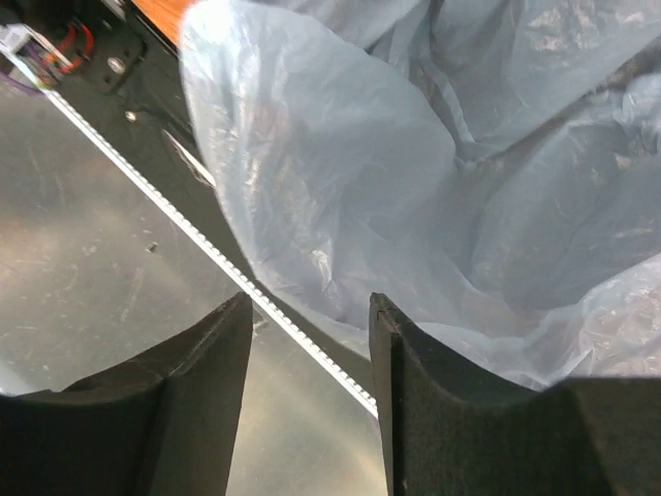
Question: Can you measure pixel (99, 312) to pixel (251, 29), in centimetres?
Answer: 46.9

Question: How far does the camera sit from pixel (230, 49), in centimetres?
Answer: 14.8

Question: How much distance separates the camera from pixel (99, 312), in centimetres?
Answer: 51.9

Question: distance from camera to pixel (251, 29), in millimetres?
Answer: 148

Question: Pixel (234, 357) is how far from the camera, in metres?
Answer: 0.124

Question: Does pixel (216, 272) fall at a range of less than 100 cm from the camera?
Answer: Yes.

